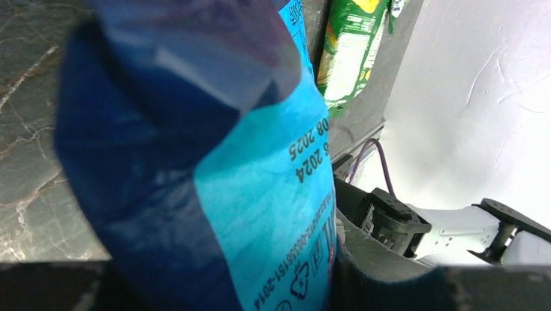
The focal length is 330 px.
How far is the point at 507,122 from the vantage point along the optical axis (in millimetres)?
576

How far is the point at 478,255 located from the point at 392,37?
14.27 inches

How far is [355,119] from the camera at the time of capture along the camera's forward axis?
1.627 ft

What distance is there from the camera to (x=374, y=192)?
16.74 inches

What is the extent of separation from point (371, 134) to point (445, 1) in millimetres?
270

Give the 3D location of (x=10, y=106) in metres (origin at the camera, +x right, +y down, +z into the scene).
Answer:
(-0.093, -0.017, 0.116)

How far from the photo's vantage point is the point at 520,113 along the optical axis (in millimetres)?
561

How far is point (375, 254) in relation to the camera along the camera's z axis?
8.1 centimetres

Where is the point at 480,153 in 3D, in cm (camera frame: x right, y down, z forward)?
(40.0, -0.4, 61.5)

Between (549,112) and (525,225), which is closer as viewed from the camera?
(525,225)

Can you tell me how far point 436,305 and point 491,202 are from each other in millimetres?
610

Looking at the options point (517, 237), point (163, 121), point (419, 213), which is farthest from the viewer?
point (517, 237)

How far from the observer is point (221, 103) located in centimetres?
6.3

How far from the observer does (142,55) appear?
0.202ft

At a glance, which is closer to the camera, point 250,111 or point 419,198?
point 250,111

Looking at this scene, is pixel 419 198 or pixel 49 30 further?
pixel 419 198

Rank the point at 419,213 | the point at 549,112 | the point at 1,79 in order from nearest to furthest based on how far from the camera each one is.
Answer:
the point at 1,79, the point at 419,213, the point at 549,112

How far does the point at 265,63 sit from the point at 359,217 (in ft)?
1.27

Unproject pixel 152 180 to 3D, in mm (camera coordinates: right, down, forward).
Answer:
(-20, 4, 55)

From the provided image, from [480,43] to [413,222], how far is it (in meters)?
0.38

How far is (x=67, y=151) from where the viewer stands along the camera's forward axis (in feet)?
0.19

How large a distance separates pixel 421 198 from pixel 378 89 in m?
0.30

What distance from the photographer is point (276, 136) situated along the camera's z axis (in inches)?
2.77
